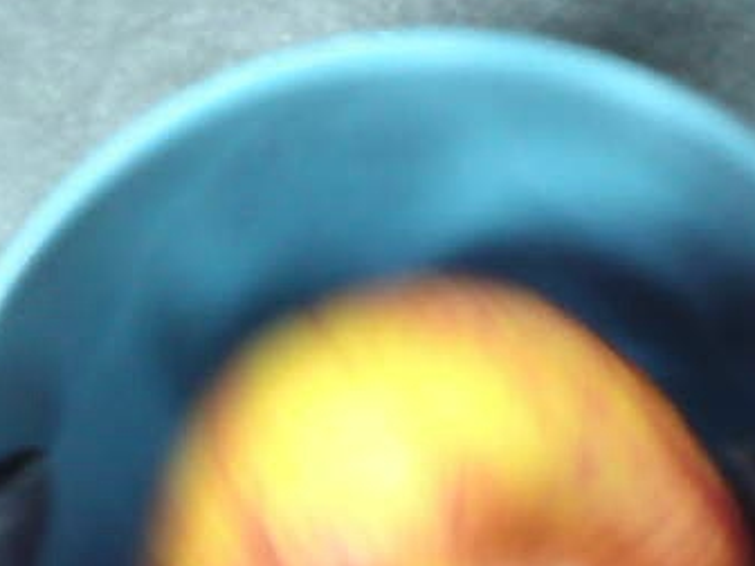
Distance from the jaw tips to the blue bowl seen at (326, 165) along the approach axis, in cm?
2.3cm
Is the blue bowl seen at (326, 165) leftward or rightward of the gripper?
left
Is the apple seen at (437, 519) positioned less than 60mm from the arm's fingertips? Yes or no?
yes
